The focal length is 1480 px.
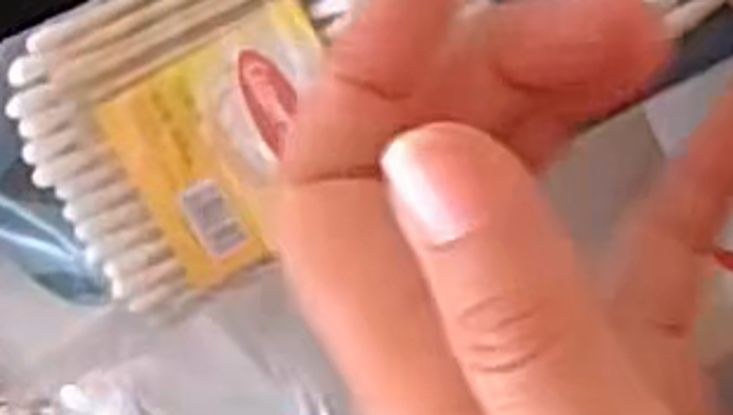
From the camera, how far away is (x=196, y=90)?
0.27 metres

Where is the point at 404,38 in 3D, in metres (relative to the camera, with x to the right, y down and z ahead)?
(0.006, -0.025, 0.224)

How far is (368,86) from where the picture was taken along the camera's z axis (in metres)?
0.22

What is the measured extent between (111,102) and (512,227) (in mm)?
110

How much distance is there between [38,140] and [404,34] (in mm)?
84

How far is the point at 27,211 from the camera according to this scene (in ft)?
0.90

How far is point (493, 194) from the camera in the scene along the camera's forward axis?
0.601 ft

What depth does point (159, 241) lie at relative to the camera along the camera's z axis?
27.5cm

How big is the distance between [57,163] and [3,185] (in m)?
0.01

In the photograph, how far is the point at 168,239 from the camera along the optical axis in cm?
27.5

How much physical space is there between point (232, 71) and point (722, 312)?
10.2 cm

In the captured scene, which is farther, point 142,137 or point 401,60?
point 142,137

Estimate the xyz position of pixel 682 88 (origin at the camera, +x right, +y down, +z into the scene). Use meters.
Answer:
(0.058, -0.022, 0.275)

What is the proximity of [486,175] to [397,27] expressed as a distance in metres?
0.05

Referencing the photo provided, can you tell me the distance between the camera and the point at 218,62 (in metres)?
0.27

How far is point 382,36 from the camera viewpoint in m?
0.22

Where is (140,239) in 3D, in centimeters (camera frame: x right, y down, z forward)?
(-4.2, 0.6, 27.4)

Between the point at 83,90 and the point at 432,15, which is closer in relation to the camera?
the point at 432,15

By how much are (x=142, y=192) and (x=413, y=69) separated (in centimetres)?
7.0

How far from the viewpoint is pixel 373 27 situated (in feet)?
0.73
